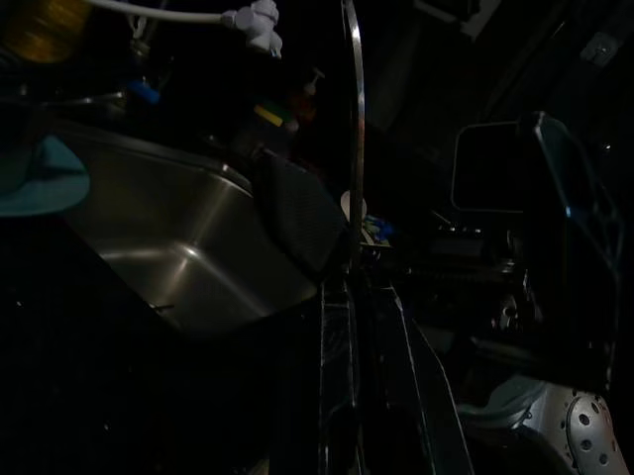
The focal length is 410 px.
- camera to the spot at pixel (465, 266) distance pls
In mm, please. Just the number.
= 138
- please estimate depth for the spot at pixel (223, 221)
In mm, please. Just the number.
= 774
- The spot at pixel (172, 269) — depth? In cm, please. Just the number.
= 73.1
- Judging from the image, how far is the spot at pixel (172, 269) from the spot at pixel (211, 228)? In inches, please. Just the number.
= 4.2
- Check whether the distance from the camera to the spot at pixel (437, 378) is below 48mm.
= no
